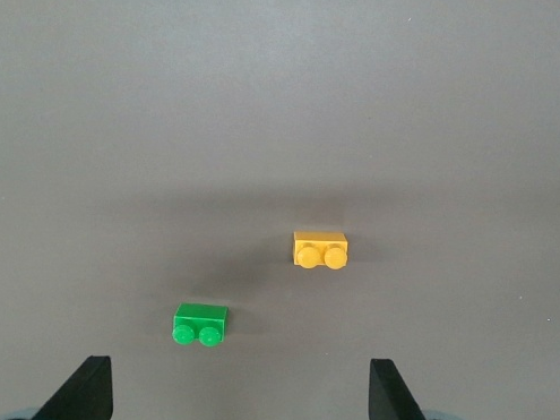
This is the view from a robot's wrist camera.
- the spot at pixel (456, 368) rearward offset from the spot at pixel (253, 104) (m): 0.095
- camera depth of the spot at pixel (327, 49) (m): 0.503
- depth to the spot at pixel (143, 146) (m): 0.525
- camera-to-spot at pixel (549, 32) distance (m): 0.504
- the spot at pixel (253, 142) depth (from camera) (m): 0.527
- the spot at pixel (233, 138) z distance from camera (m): 0.525
